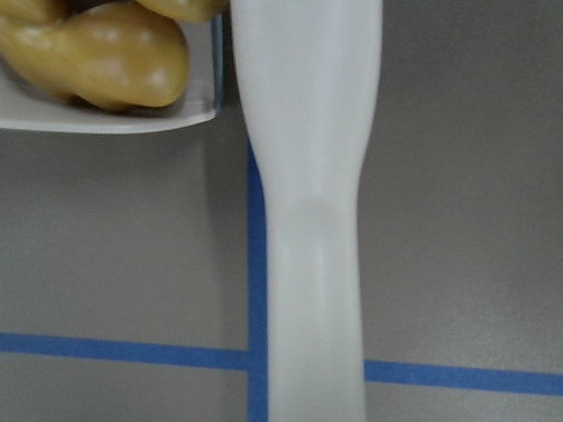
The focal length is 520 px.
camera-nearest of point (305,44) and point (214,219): point (305,44)
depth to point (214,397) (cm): 24.2
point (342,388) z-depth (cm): 12.3
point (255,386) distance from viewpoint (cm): 23.8
